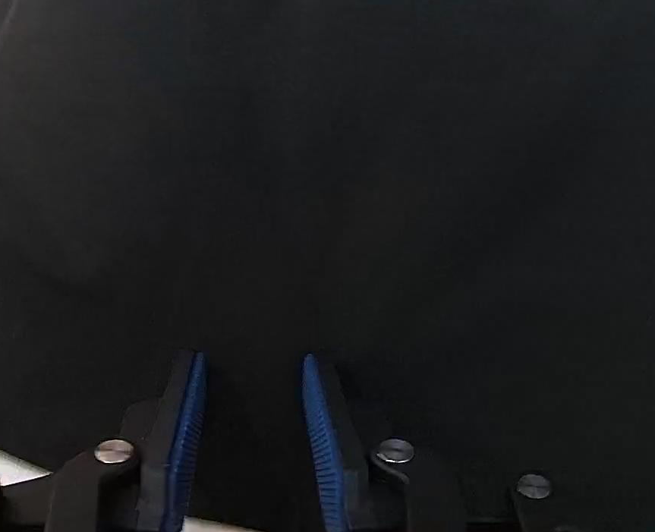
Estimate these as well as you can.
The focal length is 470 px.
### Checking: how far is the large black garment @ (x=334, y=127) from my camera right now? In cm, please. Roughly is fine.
About 14 centimeters

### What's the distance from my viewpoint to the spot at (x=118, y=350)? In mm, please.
About 124 millimeters

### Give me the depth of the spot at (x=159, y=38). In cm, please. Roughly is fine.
About 15 centimeters

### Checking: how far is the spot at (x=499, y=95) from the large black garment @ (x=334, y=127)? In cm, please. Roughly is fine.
About 5 centimeters

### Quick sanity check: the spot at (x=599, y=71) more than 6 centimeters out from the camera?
Yes

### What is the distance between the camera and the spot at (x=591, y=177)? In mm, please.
About 128 millimeters

